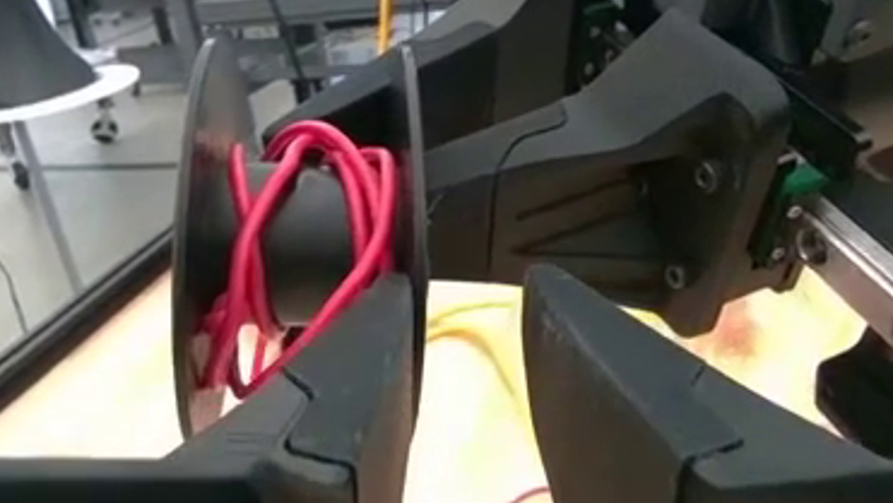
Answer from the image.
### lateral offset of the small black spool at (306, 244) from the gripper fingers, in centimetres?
The arm's lateral step to align the jaws with the small black spool at (306, 244) is 2.7 centimetres left.

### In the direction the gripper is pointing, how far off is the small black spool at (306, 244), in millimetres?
Moving straight along its axis, the tool tip reaches the level of the small black spool at (306, 244) after 25 millimetres.

